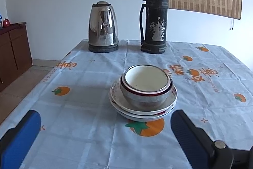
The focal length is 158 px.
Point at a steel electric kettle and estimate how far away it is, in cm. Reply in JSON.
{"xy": [103, 27], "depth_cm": 75.8}
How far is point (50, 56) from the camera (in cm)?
250.1
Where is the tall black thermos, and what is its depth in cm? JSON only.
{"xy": [154, 20], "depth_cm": 69.1}
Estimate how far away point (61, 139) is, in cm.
31.4
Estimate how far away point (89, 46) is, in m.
0.826
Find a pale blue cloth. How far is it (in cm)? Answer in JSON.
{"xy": [83, 147], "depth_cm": 29.7}
